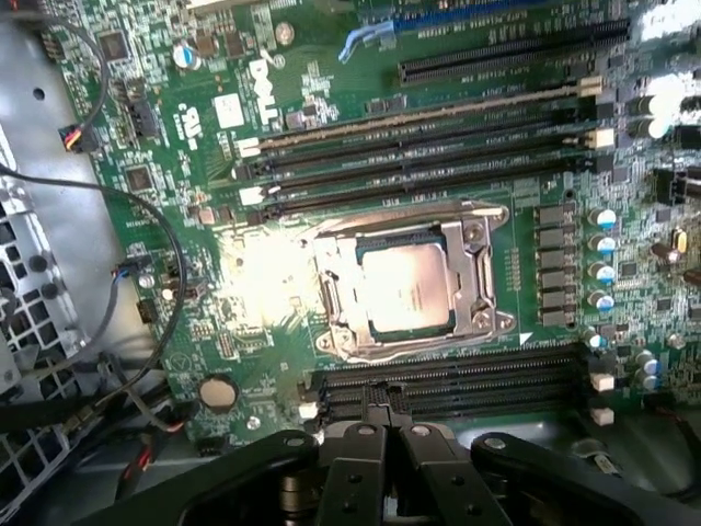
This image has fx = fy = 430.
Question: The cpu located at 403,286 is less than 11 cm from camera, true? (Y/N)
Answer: N.

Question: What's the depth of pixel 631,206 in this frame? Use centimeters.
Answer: 20 cm.

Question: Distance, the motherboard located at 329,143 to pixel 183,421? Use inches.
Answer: 7 in.

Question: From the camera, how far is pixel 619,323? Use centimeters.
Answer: 21 cm.

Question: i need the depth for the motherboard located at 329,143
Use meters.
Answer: 0.19 m.

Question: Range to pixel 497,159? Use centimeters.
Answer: 19 cm.

